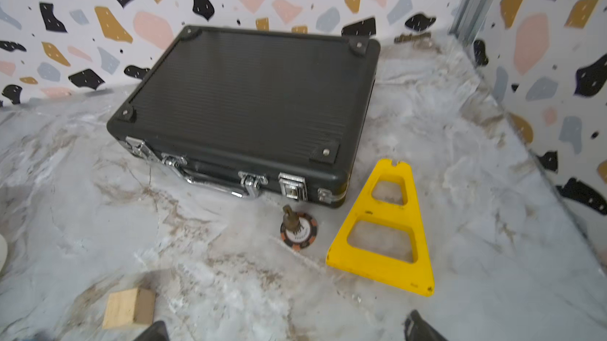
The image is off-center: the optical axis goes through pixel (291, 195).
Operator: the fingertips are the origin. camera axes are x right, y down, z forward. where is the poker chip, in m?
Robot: [0.009, -0.004, 0.167]
